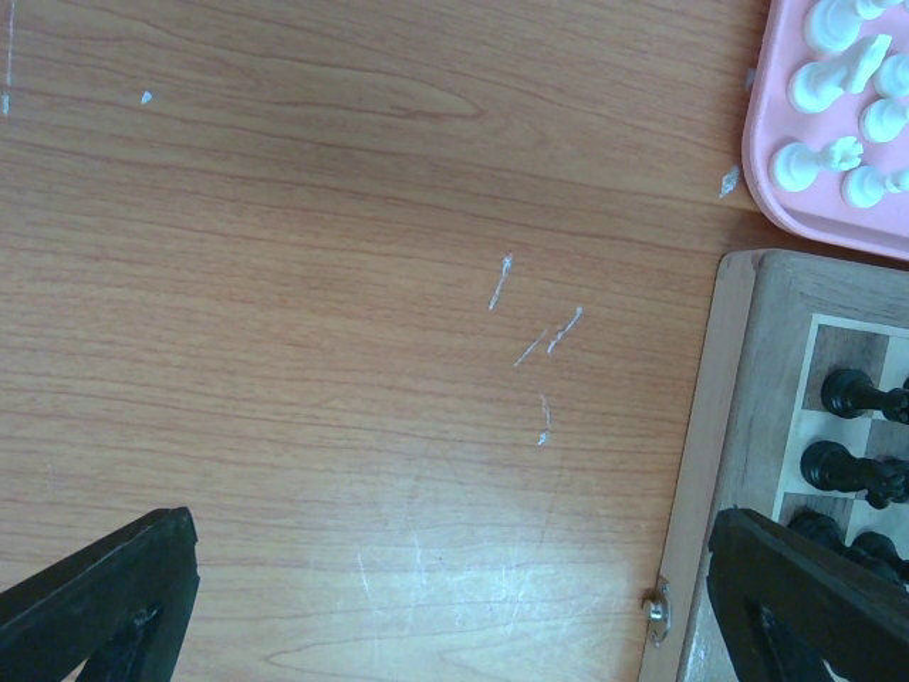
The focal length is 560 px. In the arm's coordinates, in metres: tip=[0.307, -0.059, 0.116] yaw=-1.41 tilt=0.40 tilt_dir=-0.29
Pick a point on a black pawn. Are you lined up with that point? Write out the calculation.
Black pawn: at (850, 394)
Spot straight below the gripper: (401, 418)
Gap right in the picture ~ 0.152 m
Gap up in the picture ~ 0.009 m
Picture right, in the arm's axes = (cos(yaw), sin(yaw)) = (cos(-1.41), sin(-1.41)) = (0.160, -0.987)
Picture up, in the arm's axes = (-sin(yaw), cos(yaw)) = (0.987, 0.160)
Move = gap right * picture right + gap up * picture up = 0.152 * (0.160, -0.987) + 0.009 * (0.987, 0.160) = (0.033, -0.149) m
New position = tip + move = (0.307, -0.059) + (0.033, -0.149) = (0.340, -0.208) m
Length of the move = sqrt(0.033**2 + (-0.149)**2) = 0.153 m
Lined up (within 0.02 m)? 0.153 >= 0.02, so no
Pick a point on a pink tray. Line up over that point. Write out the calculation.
Pink tray: at (815, 213)
Spot straight below the gripper: (401, 418)
Gap right in the picture ~ 0.160 m
Gap up in the picture ~ 0.074 m
Picture right, in the arm's axes = (cos(yaw), sin(yaw)) = (cos(-1.41), sin(-1.41)) = (0.160, -0.987)
Picture up, in the arm's axes = (-sin(yaw), cos(yaw)) = (0.987, 0.160)
Move = gap right * picture right + gap up * picture up = 0.160 * (0.160, -0.987) + 0.074 * (0.987, 0.160) = (0.099, -0.146) m
New position = tip + move = (0.307, -0.059) + (0.099, -0.146) = (0.406, -0.205) m
Length of the move = sqrt(0.099**2 + (-0.146)**2) = 0.176 m
Lined up to begin with (within 0.02 m)? 0.176 >= 0.02, so no
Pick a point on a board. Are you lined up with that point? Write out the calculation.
Board: at (797, 318)
Spot straight below the gripper: (401, 418)
Gap right in the picture ~ 0.136 m
Gap up in the picture ~ 0.035 m
Picture right, in the arm's axes = (cos(yaw), sin(yaw)) = (cos(-1.41), sin(-1.41)) = (0.160, -0.987)
Picture up, in the arm's axes = (-sin(yaw), cos(yaw)) = (0.987, 0.160)
Move = gap right * picture right + gap up * picture up = 0.136 * (0.160, -0.987) + 0.035 * (0.987, 0.160) = (0.056, -0.129) m
New position = tip + move = (0.307, -0.059) + (0.056, -0.129) = (0.363, -0.188) m
Length of the move = sqrt(0.056**2 + (-0.129)**2) = 0.141 m
Lined up (within 0.02 m)? 0.141 >= 0.02, so no
